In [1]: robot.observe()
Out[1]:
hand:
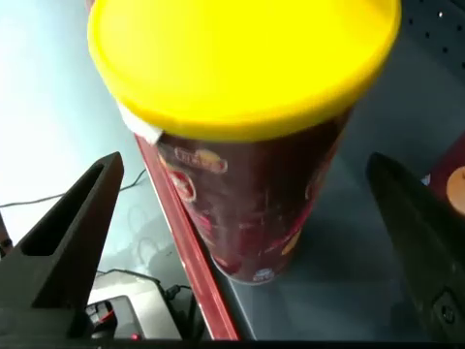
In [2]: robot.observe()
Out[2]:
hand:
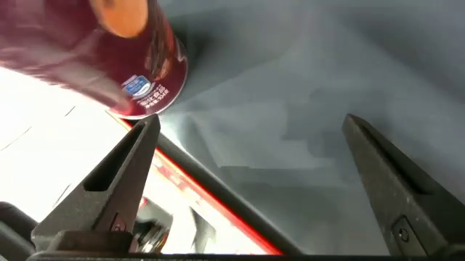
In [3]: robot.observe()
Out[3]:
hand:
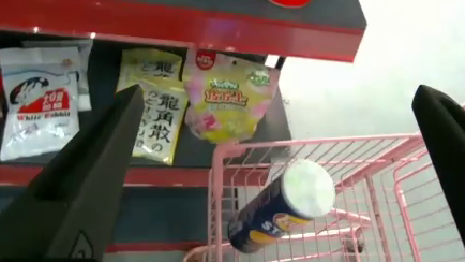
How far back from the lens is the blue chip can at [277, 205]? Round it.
42 cm
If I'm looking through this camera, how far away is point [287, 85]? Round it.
160 cm
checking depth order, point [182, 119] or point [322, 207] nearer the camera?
point [322, 207]
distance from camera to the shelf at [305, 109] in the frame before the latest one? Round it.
15 cm
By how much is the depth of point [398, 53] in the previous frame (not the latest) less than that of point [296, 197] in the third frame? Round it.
24 cm
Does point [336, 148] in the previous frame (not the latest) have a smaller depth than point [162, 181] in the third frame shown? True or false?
true
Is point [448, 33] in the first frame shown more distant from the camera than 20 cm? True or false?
true
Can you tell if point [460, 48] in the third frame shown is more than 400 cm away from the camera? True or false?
false
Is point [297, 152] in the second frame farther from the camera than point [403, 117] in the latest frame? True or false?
false
